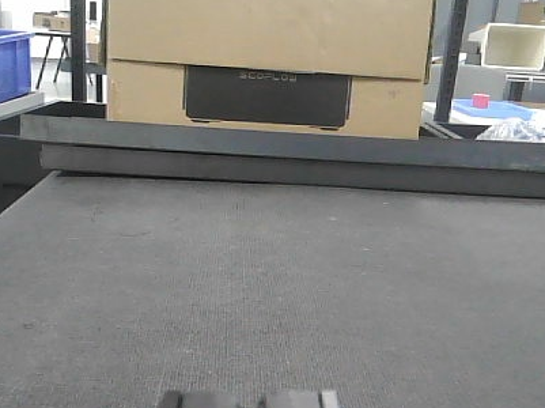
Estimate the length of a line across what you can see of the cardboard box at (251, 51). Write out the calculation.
Physical size ≈ 45.7 cm
Endpoints: (105, 42), (427, 63)
Size in the image = √((427 − 105)² + (63 − 42)²) = 323 px
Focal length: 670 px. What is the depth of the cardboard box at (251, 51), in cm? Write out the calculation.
Distance from the camera = focal length × physical size / size in the image = 670 × 45.7 / 323 = 94.8 cm
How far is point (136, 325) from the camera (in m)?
0.522
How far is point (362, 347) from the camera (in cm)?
50.5
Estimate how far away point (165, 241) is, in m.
0.721
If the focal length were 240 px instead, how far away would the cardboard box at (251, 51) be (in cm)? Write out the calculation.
Distance from the camera = focal length × physical size / size in the image = 240 × 45.7 / 323 = 34.0 cm
